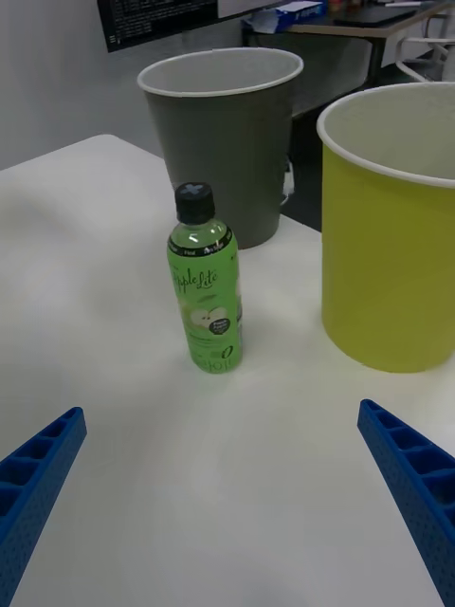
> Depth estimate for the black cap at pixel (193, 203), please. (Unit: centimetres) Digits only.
28.2
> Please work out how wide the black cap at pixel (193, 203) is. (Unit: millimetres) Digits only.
29
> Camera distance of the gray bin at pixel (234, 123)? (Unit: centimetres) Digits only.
41.9
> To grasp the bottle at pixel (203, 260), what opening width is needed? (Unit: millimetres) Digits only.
58
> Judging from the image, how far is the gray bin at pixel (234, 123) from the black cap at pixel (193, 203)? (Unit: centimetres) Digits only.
19.1
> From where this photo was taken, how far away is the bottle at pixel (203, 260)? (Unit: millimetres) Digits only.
303
